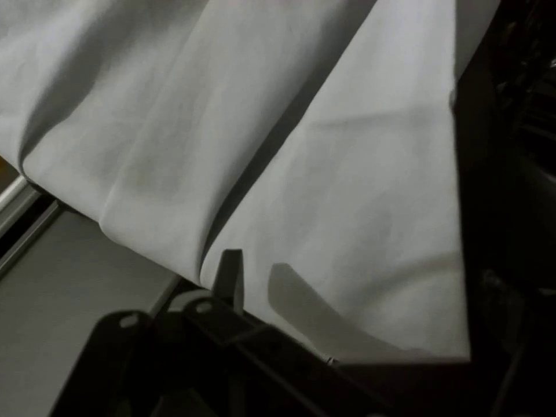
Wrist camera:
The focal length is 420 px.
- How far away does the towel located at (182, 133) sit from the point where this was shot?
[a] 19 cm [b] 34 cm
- [a]
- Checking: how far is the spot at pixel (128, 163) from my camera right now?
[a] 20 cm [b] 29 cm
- [a]
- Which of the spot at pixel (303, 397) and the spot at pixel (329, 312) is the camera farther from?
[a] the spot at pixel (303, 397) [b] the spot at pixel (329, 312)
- [b]
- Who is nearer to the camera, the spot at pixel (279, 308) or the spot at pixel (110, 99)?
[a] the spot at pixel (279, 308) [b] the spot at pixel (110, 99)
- [a]
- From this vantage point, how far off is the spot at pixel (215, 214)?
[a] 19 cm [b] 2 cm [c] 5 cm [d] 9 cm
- [a]
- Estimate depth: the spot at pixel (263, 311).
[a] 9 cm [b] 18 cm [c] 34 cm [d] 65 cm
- [b]
